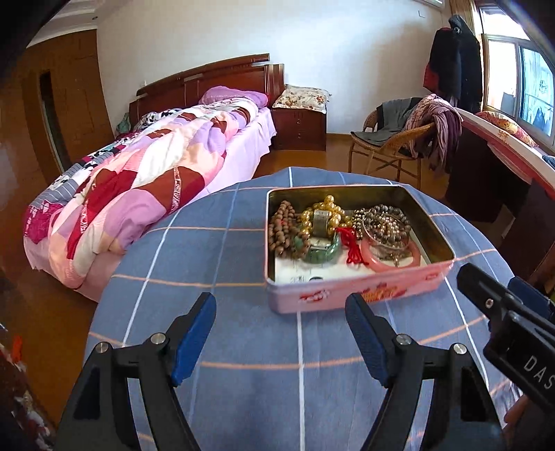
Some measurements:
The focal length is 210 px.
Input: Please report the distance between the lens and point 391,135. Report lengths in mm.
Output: I'd say 1058 millimeters.
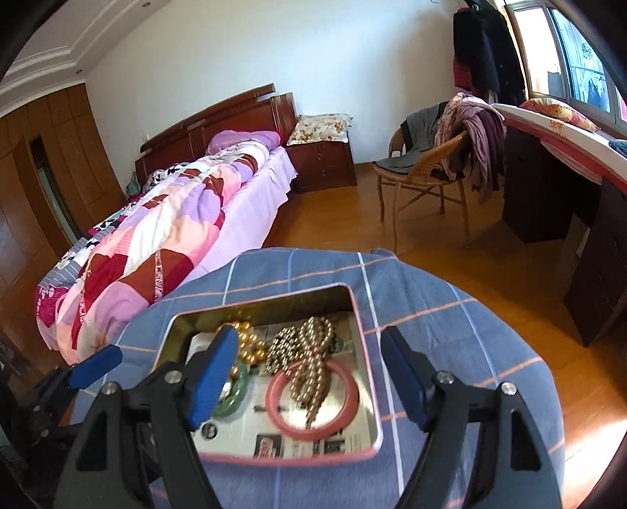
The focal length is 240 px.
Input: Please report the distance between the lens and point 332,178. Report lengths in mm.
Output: I'd say 1951 millimeters.
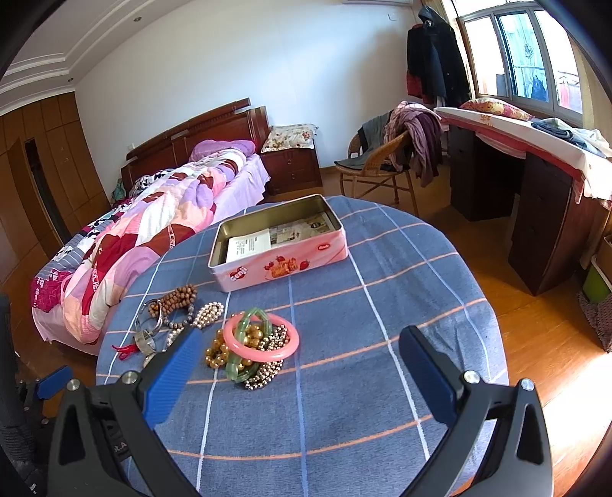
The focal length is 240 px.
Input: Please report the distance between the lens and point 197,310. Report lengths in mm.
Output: I'd say 311 millimeters.
